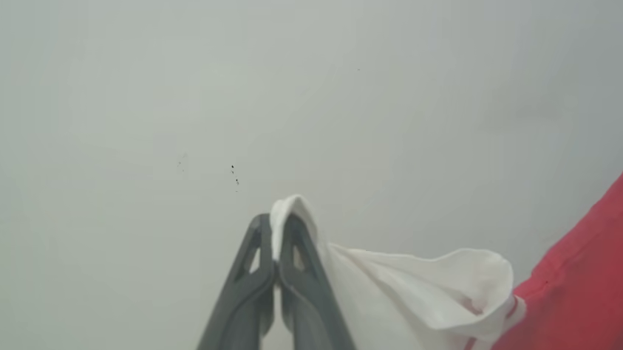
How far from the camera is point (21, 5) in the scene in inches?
18.16

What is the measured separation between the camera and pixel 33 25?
0.464 meters

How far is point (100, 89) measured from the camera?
48.3 cm

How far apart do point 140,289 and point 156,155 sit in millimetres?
189

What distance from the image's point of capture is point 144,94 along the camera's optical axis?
0.498 meters

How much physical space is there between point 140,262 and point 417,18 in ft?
1.909

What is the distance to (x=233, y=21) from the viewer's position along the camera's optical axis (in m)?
0.540

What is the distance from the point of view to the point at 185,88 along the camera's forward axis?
0.516 metres

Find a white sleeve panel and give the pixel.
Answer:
(397, 305)

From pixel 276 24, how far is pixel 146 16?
184mm

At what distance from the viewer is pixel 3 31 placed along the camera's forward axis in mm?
454

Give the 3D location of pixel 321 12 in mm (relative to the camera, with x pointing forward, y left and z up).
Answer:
(580, -14, 252)

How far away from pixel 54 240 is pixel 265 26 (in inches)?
16.71

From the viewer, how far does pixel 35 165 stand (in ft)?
1.488

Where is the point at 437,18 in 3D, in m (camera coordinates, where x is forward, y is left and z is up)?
(0.639, -0.212, 0.265)
